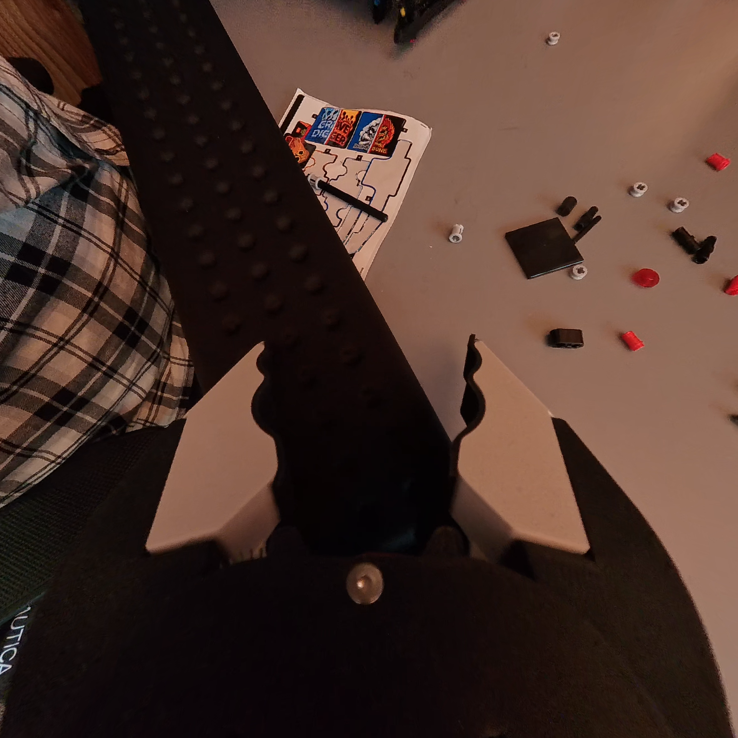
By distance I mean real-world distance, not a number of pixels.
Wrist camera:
### Straight-line distance, the spot at pixel (275, 105) to the spot at pixel (437, 415)?
10.1 in

### The spot at pixel (121, 444) — depth?
10.1 in

### What's the distance to the spot at pixel (271, 272) from the camera position?
6.5 in

### Which one is more in the foreground, the spot at pixel (598, 96) or the spot at pixel (229, 245)?
the spot at pixel (229, 245)

### Not the pixel distance, the real one: how far is the spot at pixel (121, 444) from the spot at pixel (575, 196)?
14.9 in

### Which of the spot at pixel (437, 415) or the spot at pixel (575, 196) is the shorter distance from the camera?
the spot at pixel (437, 415)

### The spot at pixel (229, 245) is how far from the spot at pixel (271, 272)?
1.3 in

